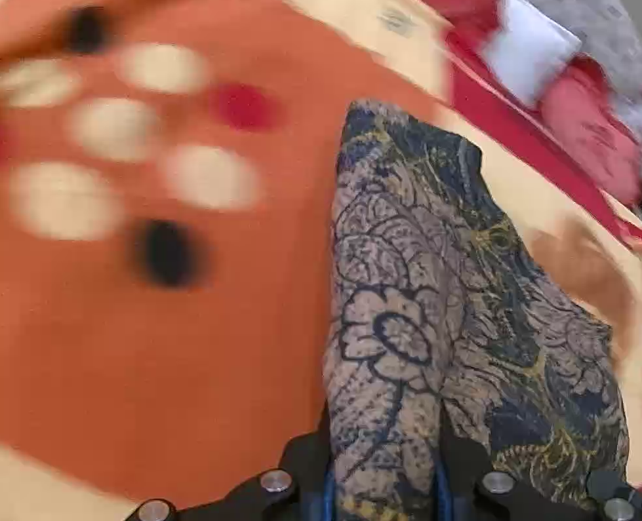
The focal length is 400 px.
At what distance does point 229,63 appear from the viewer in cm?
18.7

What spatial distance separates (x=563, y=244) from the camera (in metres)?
0.246

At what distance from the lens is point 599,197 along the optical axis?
373 mm

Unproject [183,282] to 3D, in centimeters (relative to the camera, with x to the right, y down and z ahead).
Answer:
(-5.3, 0.8, 14.8)

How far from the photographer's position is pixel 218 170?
0.567 feet

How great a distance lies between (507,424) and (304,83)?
0.189 m

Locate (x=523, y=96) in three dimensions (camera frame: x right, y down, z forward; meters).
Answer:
(0.387, -0.338, 0.679)

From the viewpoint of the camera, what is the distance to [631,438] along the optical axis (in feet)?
0.771

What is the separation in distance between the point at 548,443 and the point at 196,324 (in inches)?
5.81

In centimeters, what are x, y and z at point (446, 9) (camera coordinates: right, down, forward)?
(17.2, -38.8, 50.3)

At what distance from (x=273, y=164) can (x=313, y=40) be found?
3.67 inches

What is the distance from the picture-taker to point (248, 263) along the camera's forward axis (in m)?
0.161

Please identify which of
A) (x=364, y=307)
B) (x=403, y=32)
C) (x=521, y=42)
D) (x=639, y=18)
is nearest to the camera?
(x=364, y=307)

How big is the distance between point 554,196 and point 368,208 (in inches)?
8.83

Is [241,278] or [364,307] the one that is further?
[241,278]

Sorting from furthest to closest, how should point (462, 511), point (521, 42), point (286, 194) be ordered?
1. point (521, 42)
2. point (286, 194)
3. point (462, 511)

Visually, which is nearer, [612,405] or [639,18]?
[612,405]

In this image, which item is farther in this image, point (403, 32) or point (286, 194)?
point (403, 32)

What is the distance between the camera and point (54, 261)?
4.81 inches

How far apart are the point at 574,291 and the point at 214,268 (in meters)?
0.235

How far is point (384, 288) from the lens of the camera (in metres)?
0.102

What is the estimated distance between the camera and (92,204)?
0.138 m

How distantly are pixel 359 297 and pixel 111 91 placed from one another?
14.9cm
